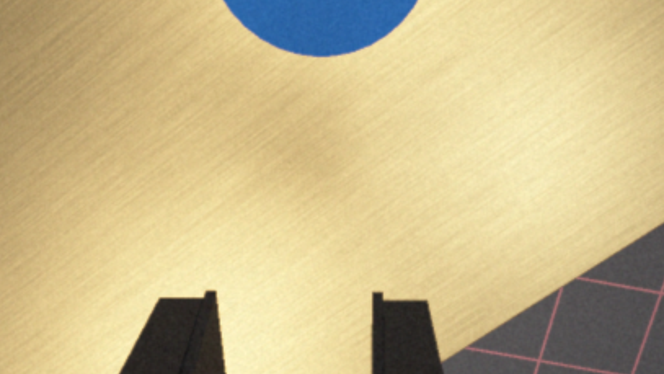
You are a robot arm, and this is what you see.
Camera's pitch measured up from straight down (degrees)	21°
